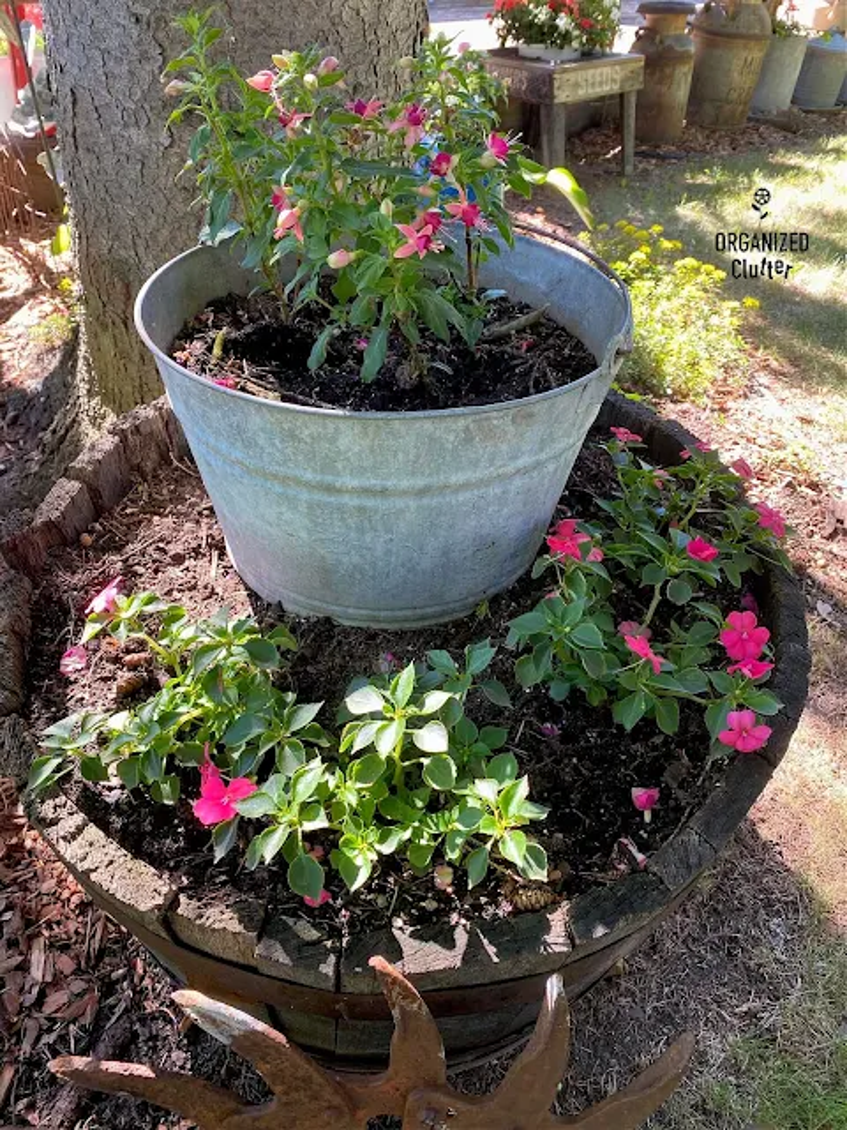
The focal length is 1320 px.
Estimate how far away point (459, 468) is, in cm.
95.2
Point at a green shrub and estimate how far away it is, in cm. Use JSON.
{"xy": [673, 313], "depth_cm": 201.8}
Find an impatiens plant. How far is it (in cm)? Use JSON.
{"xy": [299, 761], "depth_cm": 92.6}
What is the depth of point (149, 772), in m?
0.94
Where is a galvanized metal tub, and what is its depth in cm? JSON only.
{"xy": [387, 467], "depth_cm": 93.9}
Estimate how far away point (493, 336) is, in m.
1.13
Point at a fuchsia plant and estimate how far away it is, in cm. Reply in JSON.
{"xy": [359, 189], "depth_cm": 98.7}
